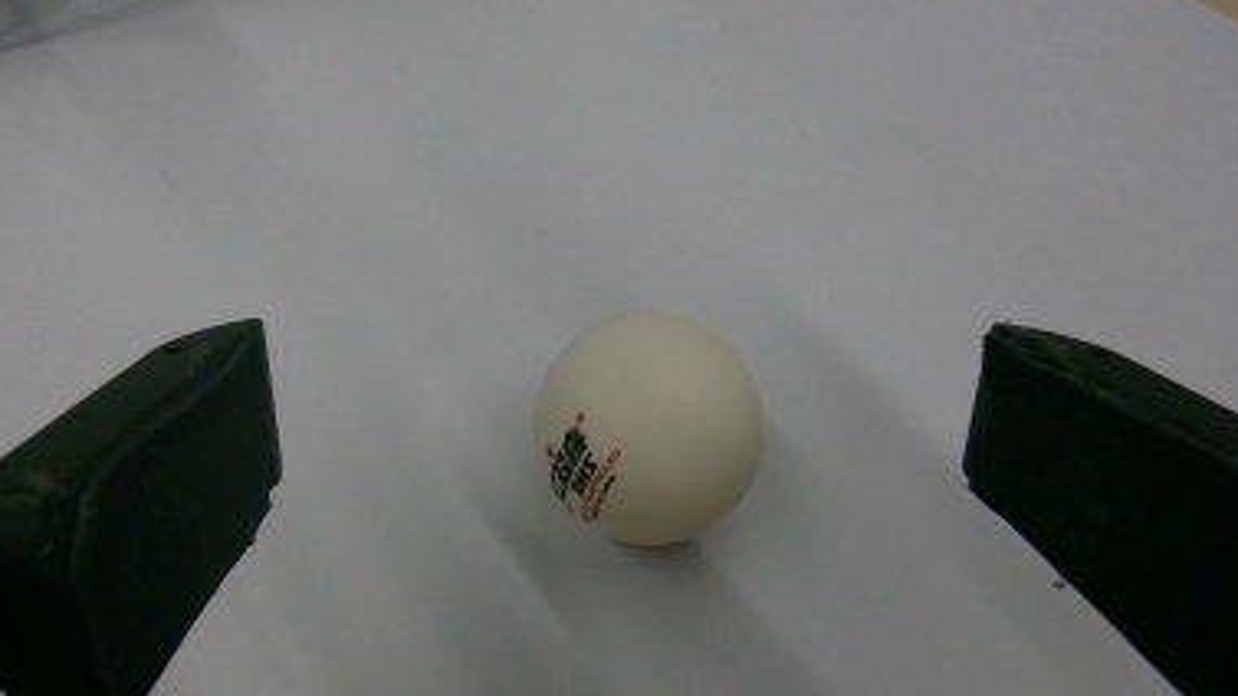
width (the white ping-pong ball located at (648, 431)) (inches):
1.4
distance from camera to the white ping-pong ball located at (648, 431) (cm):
10.8
